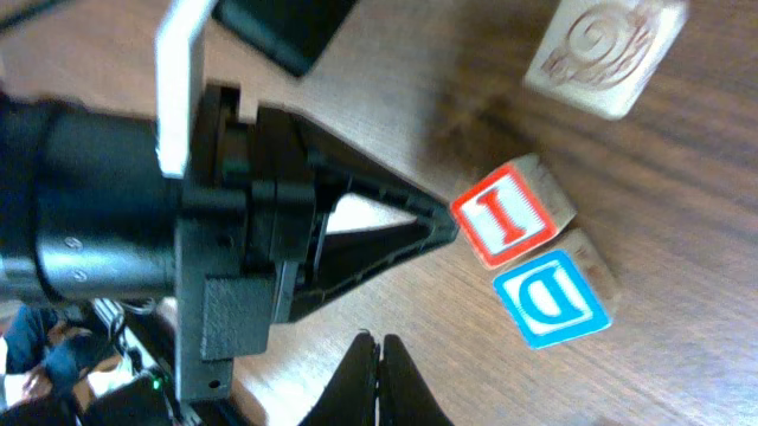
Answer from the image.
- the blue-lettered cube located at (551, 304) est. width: 38 millimetres
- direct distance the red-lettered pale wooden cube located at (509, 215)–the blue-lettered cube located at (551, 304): 33 millimetres
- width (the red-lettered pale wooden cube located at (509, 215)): 41 millimetres
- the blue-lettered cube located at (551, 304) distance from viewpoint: 129 millimetres
